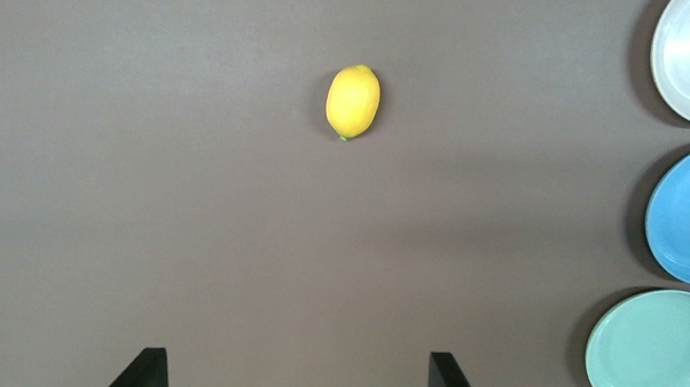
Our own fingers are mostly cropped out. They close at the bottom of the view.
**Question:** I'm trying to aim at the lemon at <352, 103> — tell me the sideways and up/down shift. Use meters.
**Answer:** It needs 0.040 m right and 0.151 m up.

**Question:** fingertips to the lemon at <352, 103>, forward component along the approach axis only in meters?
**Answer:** Approximately 0.369 m.

